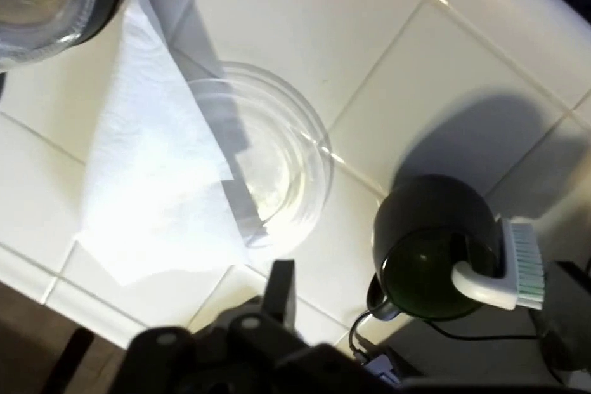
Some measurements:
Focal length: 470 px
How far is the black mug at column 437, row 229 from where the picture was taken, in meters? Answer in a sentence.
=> Looking through the camera, the black mug at column 437, row 229 is about 0.339 m away.
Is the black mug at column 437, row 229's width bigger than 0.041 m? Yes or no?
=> yes
